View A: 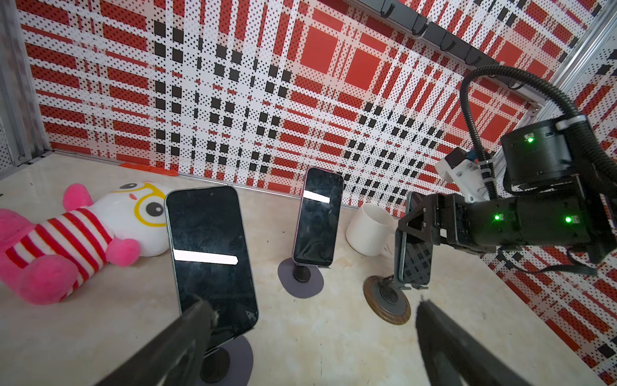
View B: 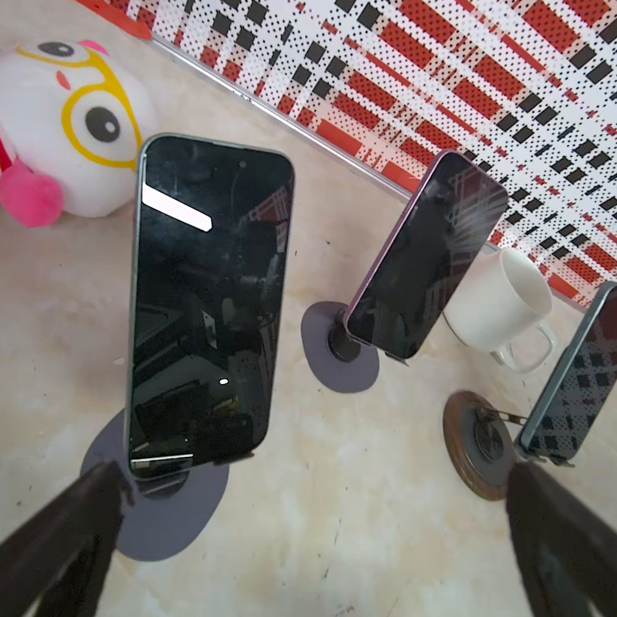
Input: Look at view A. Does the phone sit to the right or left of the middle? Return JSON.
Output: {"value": "left"}
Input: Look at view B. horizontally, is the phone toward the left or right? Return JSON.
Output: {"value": "left"}
